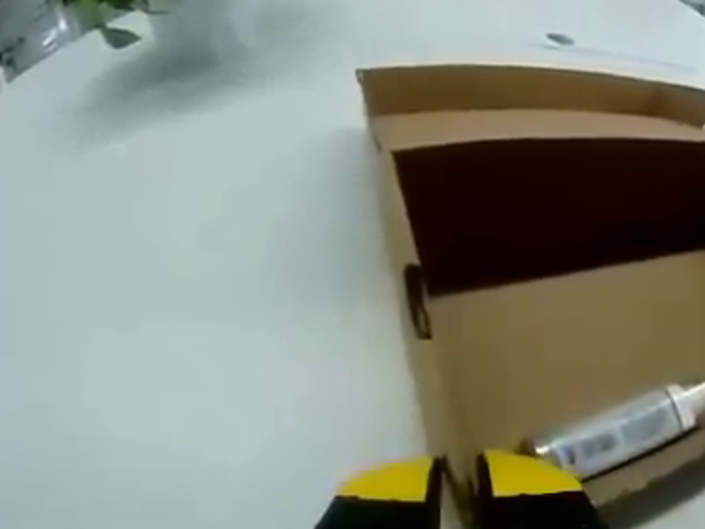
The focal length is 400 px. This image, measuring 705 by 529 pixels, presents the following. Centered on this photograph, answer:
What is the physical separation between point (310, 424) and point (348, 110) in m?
0.268

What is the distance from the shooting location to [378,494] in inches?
3.22

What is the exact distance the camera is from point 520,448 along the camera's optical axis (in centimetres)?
16.7

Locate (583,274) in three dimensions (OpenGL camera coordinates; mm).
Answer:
(142, -6, -219)

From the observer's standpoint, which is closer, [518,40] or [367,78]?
[367,78]

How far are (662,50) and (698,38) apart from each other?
25.3 centimetres

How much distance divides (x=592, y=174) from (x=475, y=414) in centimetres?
14.4

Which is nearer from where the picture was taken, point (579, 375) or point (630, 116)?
point (579, 375)

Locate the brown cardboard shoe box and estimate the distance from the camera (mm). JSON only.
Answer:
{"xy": [598, 329], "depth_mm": 197}

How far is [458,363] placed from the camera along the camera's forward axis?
199mm

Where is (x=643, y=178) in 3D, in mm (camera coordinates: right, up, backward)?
(168, 54, -186)

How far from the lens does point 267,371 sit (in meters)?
0.215

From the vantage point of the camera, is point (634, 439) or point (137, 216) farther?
point (137, 216)

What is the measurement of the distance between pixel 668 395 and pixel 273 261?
24.3 cm

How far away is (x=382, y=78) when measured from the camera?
29.3 centimetres

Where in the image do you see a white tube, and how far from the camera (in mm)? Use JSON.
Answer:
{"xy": [626, 429], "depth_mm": 139}

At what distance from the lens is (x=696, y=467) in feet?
0.454

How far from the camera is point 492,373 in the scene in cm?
19.3

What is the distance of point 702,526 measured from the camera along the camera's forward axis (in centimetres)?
11.8
